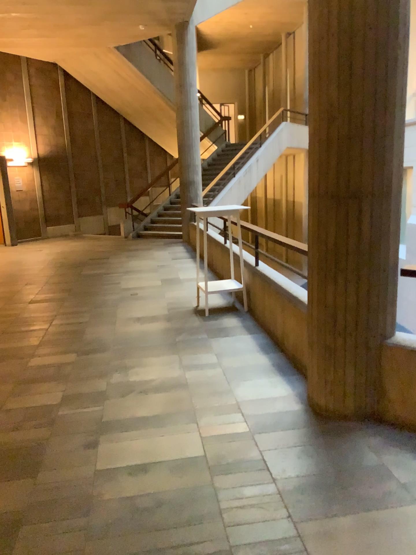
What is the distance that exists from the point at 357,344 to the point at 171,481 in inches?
52.1

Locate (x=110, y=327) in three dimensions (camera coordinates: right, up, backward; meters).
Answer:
(-1.00, -0.58, -4.76)

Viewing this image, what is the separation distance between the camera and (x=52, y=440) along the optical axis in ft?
9.00

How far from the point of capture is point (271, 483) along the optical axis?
2.28 metres

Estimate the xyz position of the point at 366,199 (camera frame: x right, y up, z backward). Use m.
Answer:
(0.89, 0.40, -2.57)

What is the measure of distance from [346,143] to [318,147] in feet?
0.57

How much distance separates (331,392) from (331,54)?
198 cm

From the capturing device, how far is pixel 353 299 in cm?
269

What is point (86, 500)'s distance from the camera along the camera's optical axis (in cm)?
221

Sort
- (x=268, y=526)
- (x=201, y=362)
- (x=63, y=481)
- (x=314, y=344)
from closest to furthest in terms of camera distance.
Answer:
(x=268, y=526) < (x=63, y=481) < (x=314, y=344) < (x=201, y=362)

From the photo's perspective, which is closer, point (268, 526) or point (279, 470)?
point (268, 526)

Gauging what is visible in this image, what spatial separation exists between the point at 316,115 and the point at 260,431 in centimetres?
189

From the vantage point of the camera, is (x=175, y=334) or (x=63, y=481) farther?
(x=175, y=334)

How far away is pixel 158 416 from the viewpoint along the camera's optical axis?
298 cm

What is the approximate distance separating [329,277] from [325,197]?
474 millimetres

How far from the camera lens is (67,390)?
339 cm

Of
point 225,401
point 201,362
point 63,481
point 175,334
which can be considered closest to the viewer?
point 63,481

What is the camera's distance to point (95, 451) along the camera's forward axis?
261 centimetres

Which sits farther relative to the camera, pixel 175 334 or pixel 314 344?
pixel 175 334

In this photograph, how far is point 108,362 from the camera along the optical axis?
3891 mm

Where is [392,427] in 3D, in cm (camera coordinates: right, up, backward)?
(111, -94, -276)

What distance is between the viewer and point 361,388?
9.20 ft

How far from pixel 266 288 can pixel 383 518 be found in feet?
8.44
